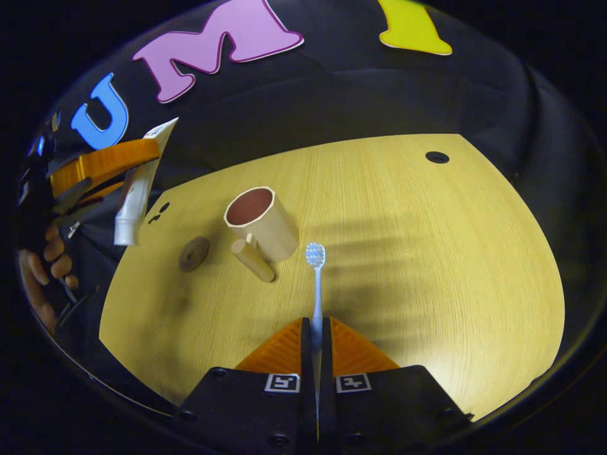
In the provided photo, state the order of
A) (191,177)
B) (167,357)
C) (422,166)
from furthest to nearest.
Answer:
(191,177)
(422,166)
(167,357)

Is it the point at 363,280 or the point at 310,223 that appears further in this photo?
the point at 310,223

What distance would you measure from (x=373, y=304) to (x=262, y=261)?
0.15m

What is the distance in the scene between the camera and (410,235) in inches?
10.22

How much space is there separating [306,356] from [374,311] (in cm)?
15.4

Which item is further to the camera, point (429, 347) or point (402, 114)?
point (402, 114)

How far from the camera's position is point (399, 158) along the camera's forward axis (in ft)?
1.26

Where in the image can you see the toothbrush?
(317, 278)

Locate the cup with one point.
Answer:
(262, 222)

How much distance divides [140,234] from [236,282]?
57.0 cm

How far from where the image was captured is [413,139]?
0.42 m

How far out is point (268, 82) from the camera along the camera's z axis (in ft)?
1.06

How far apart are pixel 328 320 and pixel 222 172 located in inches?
25.16

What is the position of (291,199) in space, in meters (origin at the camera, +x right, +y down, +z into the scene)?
(-0.023, -0.063, 0.399)

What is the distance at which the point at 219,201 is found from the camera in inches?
19.45

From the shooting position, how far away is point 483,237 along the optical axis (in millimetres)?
210

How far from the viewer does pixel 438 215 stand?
26.3 centimetres

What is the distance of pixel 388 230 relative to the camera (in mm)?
278

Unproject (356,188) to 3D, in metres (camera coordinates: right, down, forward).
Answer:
(0.097, -0.082, 0.359)

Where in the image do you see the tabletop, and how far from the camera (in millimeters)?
(414, 253), 240 millimeters
